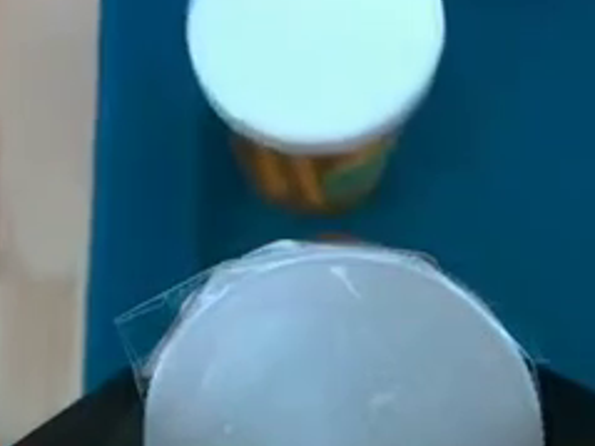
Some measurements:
Question: depth check: the small bottle at (x=342, y=437) beyond point (x=16, y=170)? Yes or no?
Answer: no

Question: depth check: point (x=451, y=422) beyond point (x=431, y=242)? Yes or no?
Answer: no

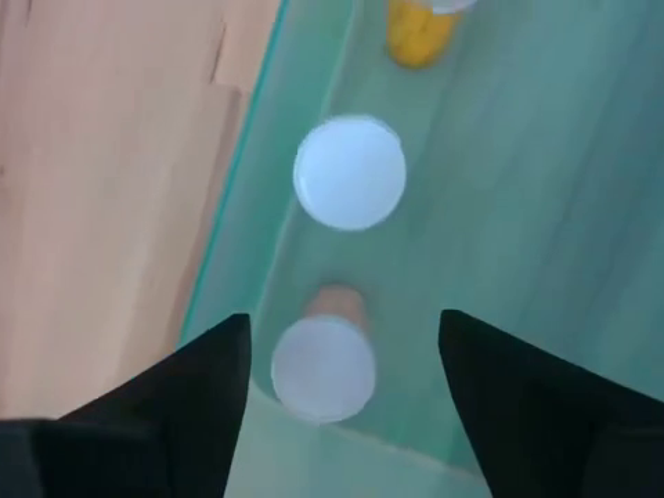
Question: depth check: the white-capped bottle at (x=325, y=367) beyond point (x=472, y=72)? Yes or no?
Answer: no

Question: depth check: point (x=587, y=114) beyond point (x=31, y=428)? Yes or no?
Answer: yes

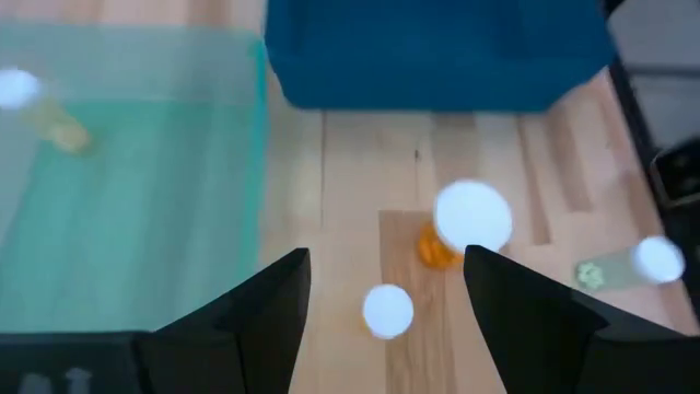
Question: depth check: the narrow bottle at (x=387, y=310) beyond point (x=594, y=287)? Yes or no?
Answer: no

Question: depth check: point (x=273, y=372) beyond point (x=160, y=342)? Yes or no?
Answer: yes

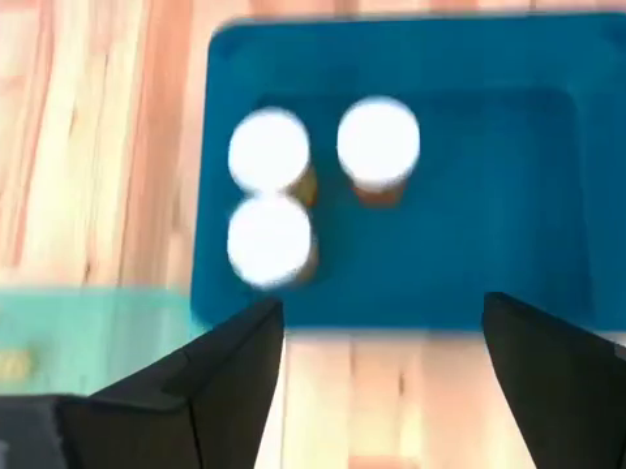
Question: depth check: the dark teal bin at (x=547, y=171) beyond point (x=56, y=68)? Yes or no?
Answer: no

